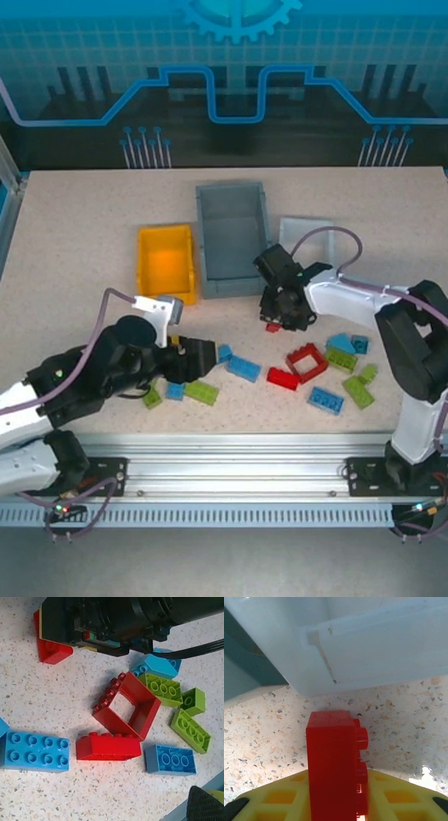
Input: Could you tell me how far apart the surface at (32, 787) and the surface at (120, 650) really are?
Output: Approx. 6.1 inches
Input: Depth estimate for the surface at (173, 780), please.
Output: Approx. 15.3 inches
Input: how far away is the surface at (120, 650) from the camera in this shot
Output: Approx. 11.2 inches
